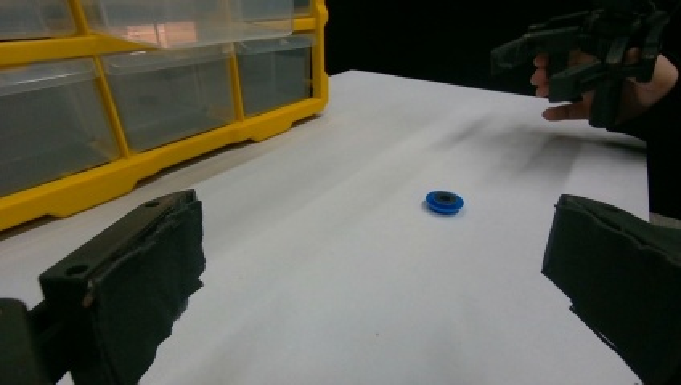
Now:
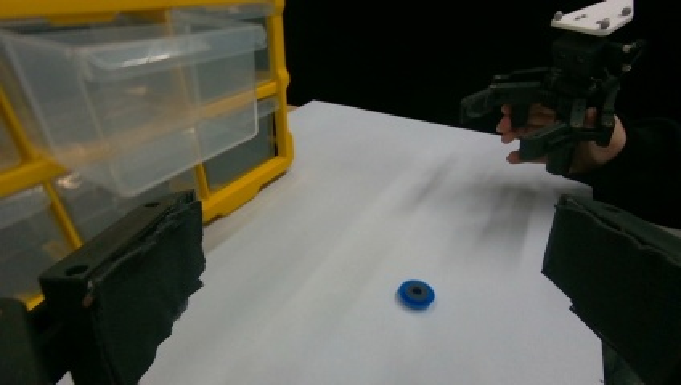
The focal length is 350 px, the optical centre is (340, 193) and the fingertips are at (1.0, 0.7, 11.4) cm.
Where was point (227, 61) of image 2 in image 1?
out of view
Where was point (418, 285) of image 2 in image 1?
[447, 194]
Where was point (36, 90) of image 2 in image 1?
out of view
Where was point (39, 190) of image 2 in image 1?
[86, 60]
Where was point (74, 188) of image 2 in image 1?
[120, 69]
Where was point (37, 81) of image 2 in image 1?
out of view
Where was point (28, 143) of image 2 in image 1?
[83, 18]
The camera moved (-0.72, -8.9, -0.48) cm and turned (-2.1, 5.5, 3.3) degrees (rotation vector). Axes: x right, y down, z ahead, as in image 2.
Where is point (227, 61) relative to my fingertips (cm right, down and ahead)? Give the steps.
In image 1: out of view, so can't triangulate
Depth ≈ 22.7 cm
Right of the camera = (x - centre x) * depth / focal length = (227 - 340) * 22.7 / 350 = -7.3 cm
Down from the camera = (y - centre y) * depth / focal length = (61 - 193) * 22.7 / 350 = -8.6 cm
From the fingertips = (right, down, depth) - fingertips = (-7.3, -8.6, 22.7) - (1.0, 0.7, 11.4) = (-8.3, -9.3, 11.3) cm
Between the fingers? no
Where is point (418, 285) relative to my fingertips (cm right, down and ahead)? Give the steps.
In image 1: (447, 194)
Lens distortion: small
Without the rotation = (447, 194) rotated by (2.1, -5.5, -3.3) degrees = (411, 176)
Parallax in y = 176 - 285 = -109 px
Pixels from centre = 176 - 193 = -17 px
Depth = (focal length * move down - pixels from centre * move ahead) / parallax = (350 * (-8.9) - (-17) * (-0.48)) / (-109) = (-3115 - 8.16) / (-109) = -3123.16 / (-109) = 28.7 cm
Right of the camera = (x - centre x) * depth / focal length = (418 - 340) * 28.7 / 350 = 6.4 cm
Down from the camera = (y - centre y) * depth / focal length = (285 - 193) * 28.7 / 350 = 7.5 cm
From the fingertips = (right, down, depth) - fingertips = (6.4, 7.5, 28.7) - (1.0, 0.7, 11.4) = (5.4, 6.8, 17.3) cm
Between the fingers? no
